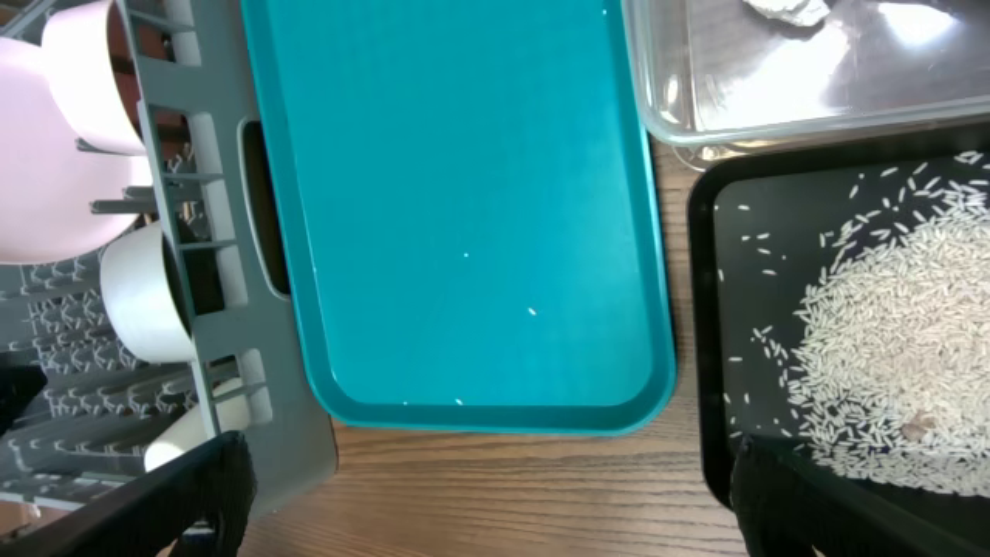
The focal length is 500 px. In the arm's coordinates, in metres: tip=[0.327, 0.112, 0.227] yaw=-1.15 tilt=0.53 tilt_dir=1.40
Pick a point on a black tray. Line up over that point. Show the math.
Black tray: pixel (792, 184)
Going straight down, the gripper lands at: (657, 288)
Offset right in the picture ~ 0.065 m
Offset up in the picture ~ 0.060 m
Picture right, in the arm's axes = (cos(yaw), sin(yaw)) = (cos(-1.15), sin(-1.15)) = (0.408, -0.913)
Picture up, in the arm's axes = (-sin(yaw), cos(yaw)) = (0.913, 0.408)
Move = offset right * picture right + offset up * picture up = 0.065 * (0.408, -0.913) + 0.060 * (0.913, 0.408) = (0.081, -0.035) m
Target = tip + move = (0.327, 0.112) + (0.081, -0.035) = (0.408, 0.077) m
Length of the move = sqrt(0.081**2 + (-0.035)**2) = 0.088 m
Lined up to begin with (within 0.02 m)? 0.088 >= 0.02, so no
